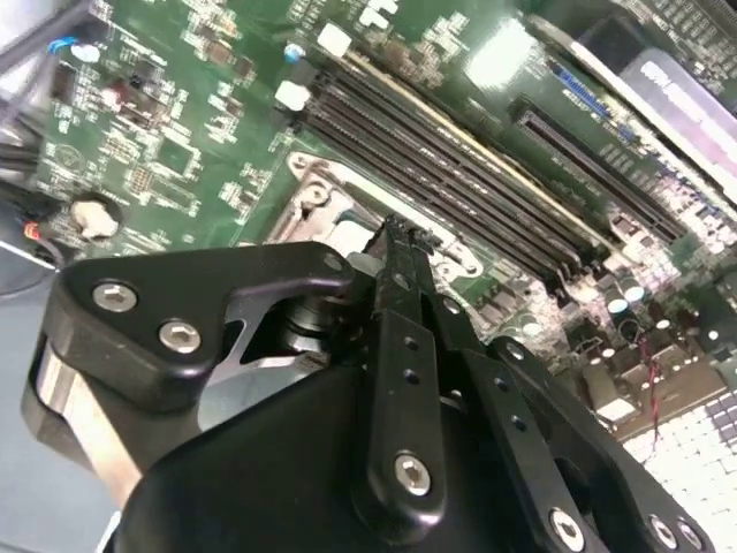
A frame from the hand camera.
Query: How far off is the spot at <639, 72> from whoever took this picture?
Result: 0.096 m
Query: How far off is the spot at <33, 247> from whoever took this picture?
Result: 0.226 m
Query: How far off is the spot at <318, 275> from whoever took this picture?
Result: 0.103 m
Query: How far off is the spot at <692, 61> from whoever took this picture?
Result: 0.154 m
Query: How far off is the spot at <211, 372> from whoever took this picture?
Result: 0.070 m
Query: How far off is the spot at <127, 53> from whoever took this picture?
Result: 0.169 m
